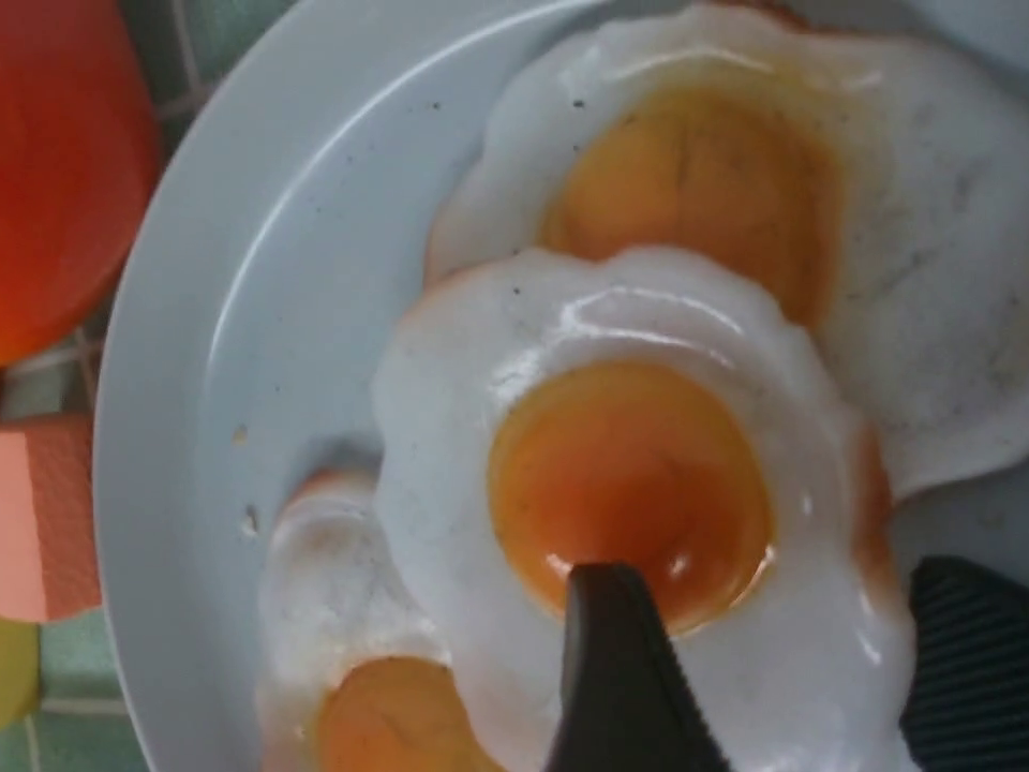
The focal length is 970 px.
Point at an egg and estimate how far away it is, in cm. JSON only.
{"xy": [617, 421], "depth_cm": 11.4}
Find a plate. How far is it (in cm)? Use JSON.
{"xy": [269, 287], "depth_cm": 17.2}
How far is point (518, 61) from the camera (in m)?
0.141
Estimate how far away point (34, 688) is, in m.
0.236
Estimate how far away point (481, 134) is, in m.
0.146
